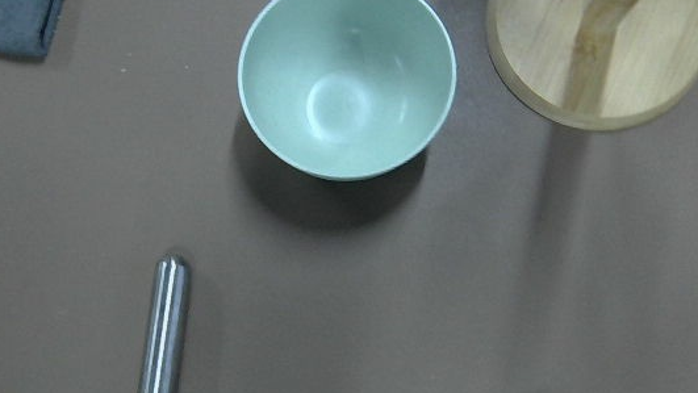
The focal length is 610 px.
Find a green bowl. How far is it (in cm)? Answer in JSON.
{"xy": [347, 58], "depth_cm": 42.5}
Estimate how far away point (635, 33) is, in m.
0.41
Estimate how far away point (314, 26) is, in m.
0.41
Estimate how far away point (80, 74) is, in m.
0.45
